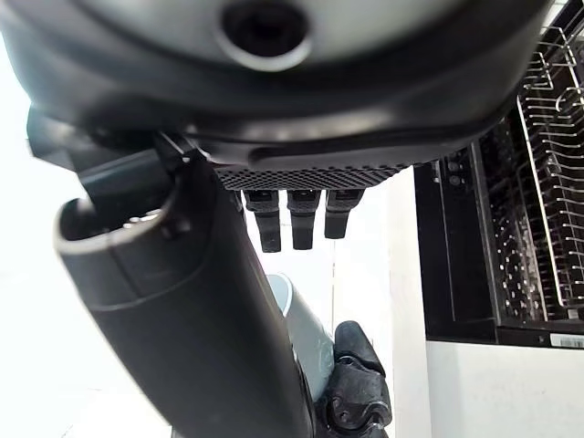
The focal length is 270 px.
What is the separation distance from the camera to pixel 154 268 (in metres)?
0.050

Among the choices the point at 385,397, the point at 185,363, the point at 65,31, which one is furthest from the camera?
the point at 385,397

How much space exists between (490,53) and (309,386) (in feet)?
0.444

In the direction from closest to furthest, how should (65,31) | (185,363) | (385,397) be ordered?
(65,31) < (185,363) < (385,397)

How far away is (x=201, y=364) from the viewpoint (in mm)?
62

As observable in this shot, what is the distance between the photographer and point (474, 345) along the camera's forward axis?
1.109 feet

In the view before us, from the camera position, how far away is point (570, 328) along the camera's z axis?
350mm

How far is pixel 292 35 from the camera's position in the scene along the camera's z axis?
39 mm

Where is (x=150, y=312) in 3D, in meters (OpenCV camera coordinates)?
(-0.027, 0.016, 0.053)

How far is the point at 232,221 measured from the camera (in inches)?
2.49

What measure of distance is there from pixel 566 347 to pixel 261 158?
47.9 centimetres

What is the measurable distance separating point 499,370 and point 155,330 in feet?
1.379

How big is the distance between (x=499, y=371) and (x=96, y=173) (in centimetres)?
44.0

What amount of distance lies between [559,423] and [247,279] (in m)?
0.466

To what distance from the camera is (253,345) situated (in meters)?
0.068

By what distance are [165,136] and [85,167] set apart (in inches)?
0.59

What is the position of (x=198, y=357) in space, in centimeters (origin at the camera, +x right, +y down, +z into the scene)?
(-2.0, 2.8, 6.1)

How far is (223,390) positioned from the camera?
0.067 meters

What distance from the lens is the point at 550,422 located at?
320mm

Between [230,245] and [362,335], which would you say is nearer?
[230,245]

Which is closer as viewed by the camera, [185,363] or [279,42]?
[279,42]

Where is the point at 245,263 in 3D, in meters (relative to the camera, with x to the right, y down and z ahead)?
(-0.011, 0.008, 0.065)

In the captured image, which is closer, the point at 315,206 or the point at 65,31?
the point at 65,31
